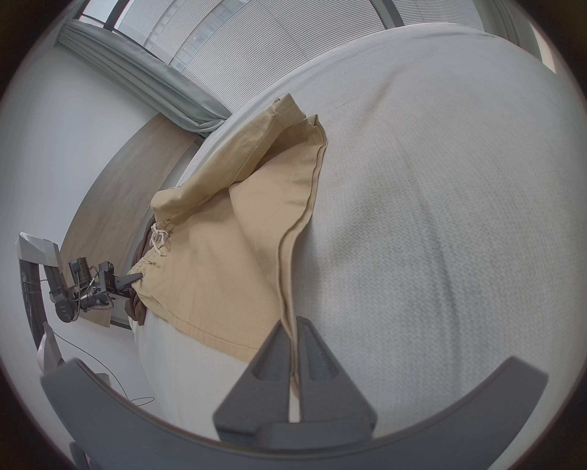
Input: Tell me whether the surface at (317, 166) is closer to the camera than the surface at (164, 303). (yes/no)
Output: Yes.
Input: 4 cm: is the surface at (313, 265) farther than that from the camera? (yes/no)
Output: Yes.
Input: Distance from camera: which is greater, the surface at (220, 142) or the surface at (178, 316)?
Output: I'd go with the surface at (220, 142).
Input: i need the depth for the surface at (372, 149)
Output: Looks like 10.0 cm.
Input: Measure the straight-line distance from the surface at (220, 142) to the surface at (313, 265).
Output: About 60.9 cm.
